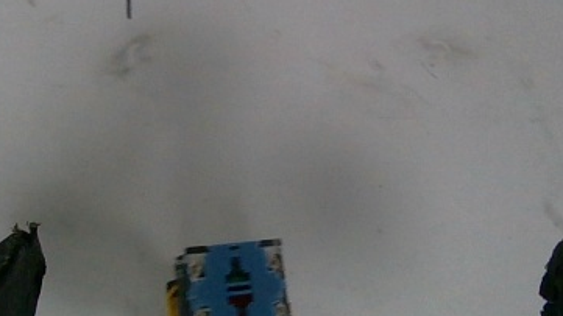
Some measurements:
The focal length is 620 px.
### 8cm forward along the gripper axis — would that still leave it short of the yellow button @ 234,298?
no

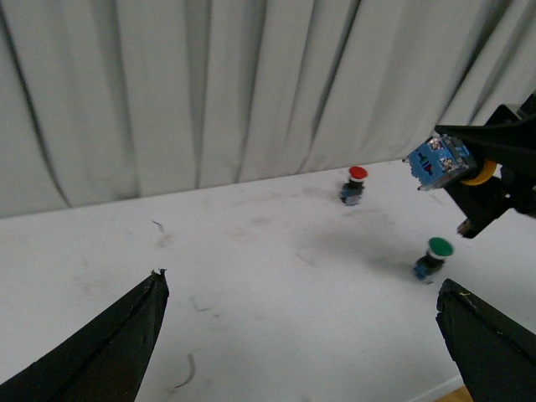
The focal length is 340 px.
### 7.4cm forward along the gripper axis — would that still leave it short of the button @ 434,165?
yes

